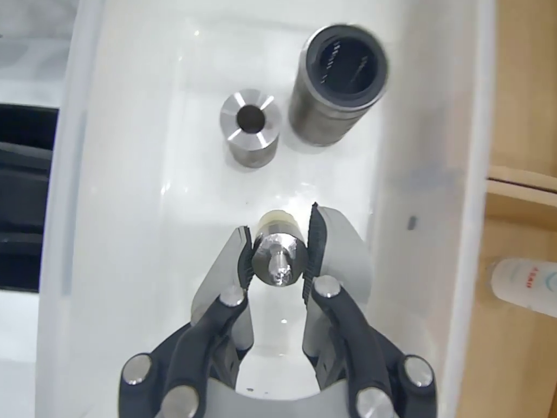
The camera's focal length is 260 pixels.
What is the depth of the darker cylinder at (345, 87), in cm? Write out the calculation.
True size ≈ 4.9 cm
Endpoints: (296, 77), (381, 95)
Apparent size = sqrt((381 - 296)^2 + (95 - 77)^2) = 87 px
Distance from the camera = focal length * true size / apparent size = 260 * 4.9 / 87 = 14.6 cm
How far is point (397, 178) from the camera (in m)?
0.20
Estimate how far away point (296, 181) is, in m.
0.21
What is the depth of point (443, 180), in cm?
14.0
